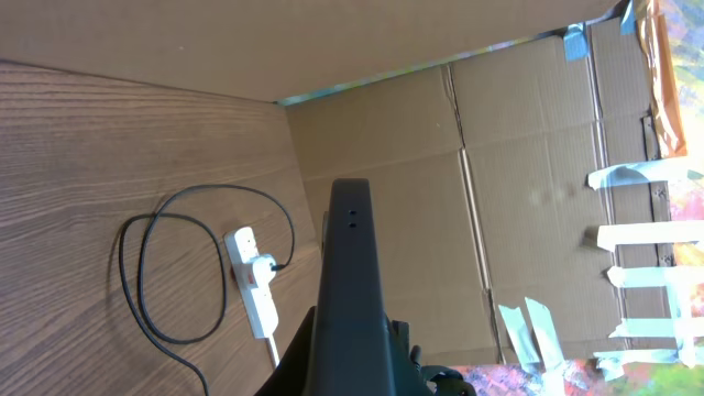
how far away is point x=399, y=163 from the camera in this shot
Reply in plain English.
The depth is 94.5 cm.
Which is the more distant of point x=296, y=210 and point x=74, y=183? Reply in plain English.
Point x=296, y=210 is further.
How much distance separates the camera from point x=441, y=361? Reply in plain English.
Its depth is about 101.7 cm.
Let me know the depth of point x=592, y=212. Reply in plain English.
I'd say 85.5 cm.
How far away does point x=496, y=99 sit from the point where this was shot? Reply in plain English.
Around 86.0 cm.
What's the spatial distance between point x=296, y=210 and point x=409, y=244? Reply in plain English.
That's roughly 32.0 cm.
